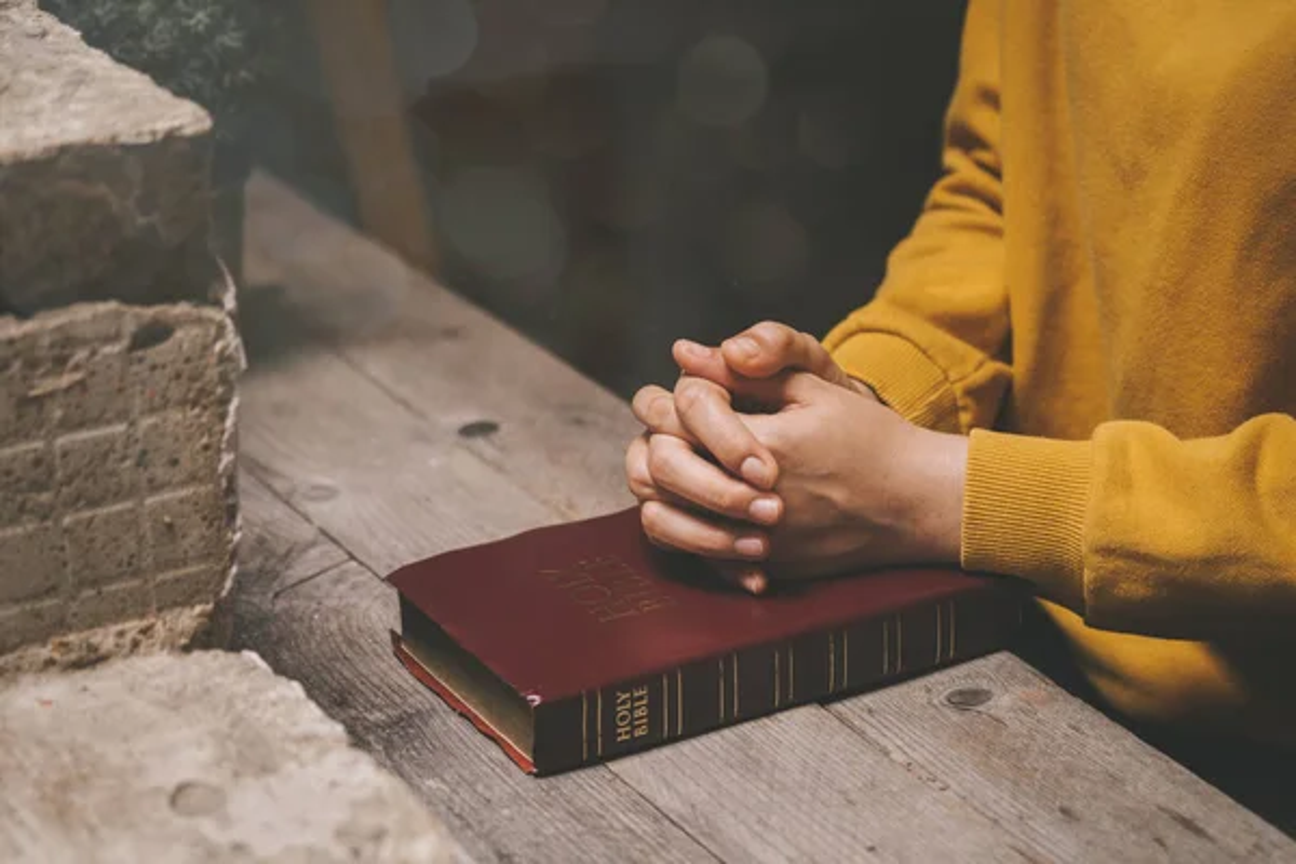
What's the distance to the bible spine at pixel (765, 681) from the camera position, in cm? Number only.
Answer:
88.8
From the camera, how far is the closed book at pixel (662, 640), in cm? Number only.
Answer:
88.1
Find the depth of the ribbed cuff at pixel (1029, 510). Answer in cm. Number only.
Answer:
93.0
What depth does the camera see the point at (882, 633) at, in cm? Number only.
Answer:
91.0
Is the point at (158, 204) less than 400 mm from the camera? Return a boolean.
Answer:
False
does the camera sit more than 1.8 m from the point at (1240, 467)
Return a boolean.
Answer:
False
